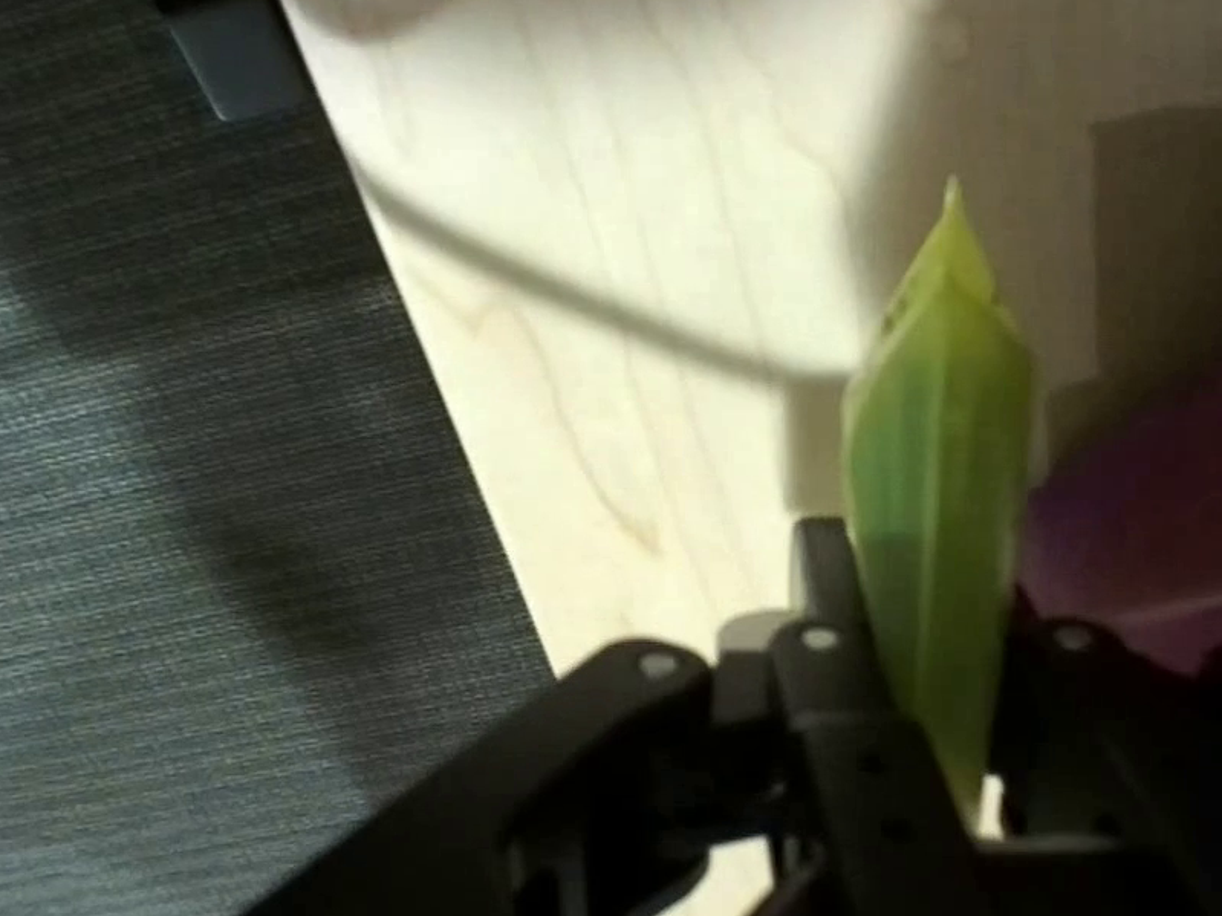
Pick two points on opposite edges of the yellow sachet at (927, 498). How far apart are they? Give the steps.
Physical span ≈ 2.1 cm
Edge pixels: (844, 491), (1023, 507)
Span in pixels = √((1023 - 844)² + (507 - 491)²) = 180 px
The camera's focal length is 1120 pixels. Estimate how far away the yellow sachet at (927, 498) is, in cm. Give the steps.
Distance = focal length × physical span / span in pixels = 1120 × 2.1 / 180 = 13.1 cm
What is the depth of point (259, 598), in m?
1.182
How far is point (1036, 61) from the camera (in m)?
0.168
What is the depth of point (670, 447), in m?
0.202
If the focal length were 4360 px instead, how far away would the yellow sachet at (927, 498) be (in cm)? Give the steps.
Distance = focal length × physical span / span in pixels = 4360 × 2.1 / 180 = 50.9 cm
